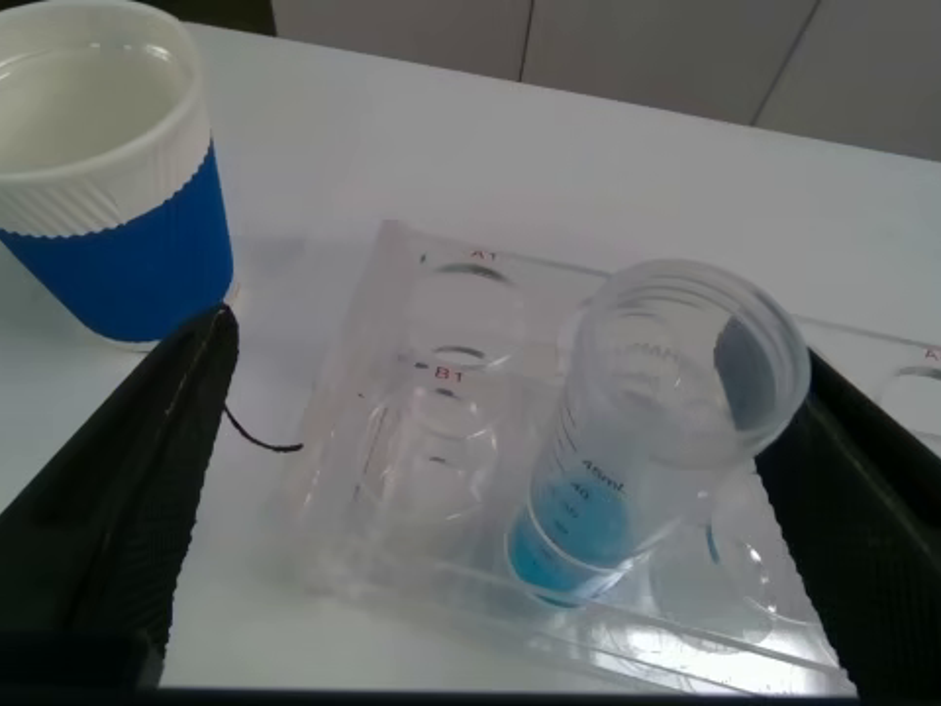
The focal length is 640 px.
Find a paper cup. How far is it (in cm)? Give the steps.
Location: (48, 110)
Opposite edges: (6, 244), (193, 46)
Apparent size = sqrt((193 - 6)**2 + (244 - 46)**2) = 272 px
True size ~ 7.3 cm
Distance from the camera = focal length * true size / apparent size = 640 * 7.3 / 272 = 17.2 cm
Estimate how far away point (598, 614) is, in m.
0.18
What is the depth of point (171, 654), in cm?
17.2
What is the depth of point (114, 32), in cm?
17.9
